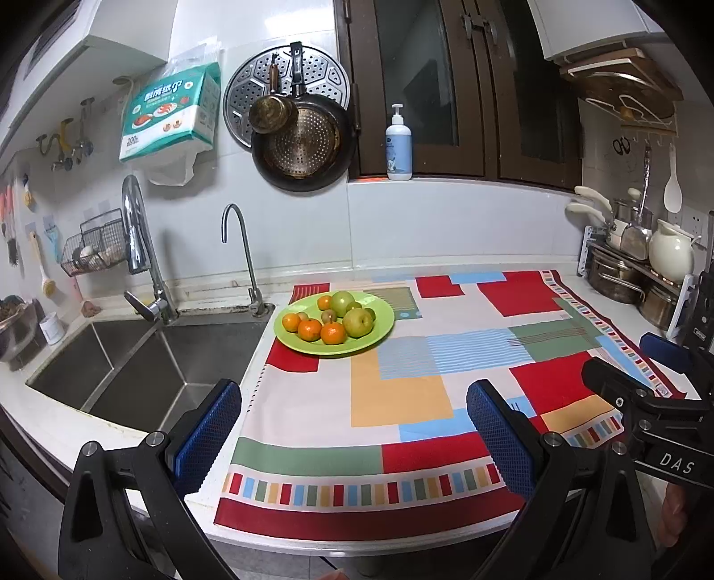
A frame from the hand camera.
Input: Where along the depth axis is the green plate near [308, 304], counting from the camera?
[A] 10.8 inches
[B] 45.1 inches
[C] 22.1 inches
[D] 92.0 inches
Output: C
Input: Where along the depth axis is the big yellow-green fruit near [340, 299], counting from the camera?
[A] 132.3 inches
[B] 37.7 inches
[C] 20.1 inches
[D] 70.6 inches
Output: C
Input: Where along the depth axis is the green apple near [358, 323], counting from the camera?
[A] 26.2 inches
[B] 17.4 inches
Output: B
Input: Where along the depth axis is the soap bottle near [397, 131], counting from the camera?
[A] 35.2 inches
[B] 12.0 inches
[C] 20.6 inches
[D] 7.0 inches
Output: C
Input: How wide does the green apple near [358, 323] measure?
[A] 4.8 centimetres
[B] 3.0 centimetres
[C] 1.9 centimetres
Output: A
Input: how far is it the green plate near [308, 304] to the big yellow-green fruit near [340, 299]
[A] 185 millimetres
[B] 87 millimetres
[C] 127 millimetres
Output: B
